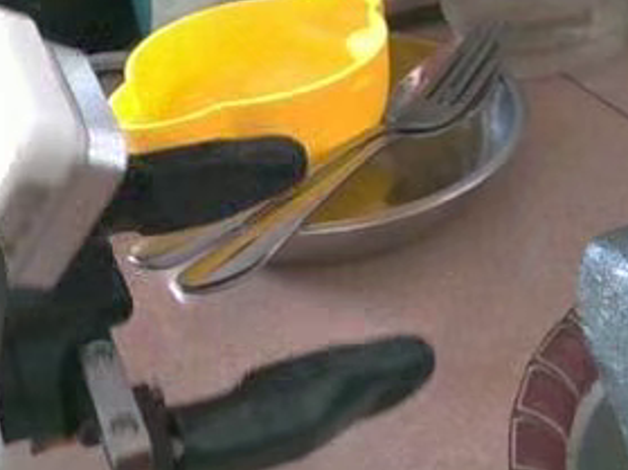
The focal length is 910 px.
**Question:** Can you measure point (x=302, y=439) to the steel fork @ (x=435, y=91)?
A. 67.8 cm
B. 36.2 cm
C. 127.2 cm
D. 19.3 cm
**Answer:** D

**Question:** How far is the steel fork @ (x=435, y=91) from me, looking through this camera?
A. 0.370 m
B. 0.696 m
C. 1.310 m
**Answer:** A

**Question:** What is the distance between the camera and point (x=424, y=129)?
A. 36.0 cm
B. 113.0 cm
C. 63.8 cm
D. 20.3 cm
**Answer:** A

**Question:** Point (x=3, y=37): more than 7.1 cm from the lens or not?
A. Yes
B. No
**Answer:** A

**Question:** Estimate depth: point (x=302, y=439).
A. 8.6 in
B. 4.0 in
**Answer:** A

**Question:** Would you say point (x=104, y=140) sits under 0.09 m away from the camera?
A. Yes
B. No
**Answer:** B

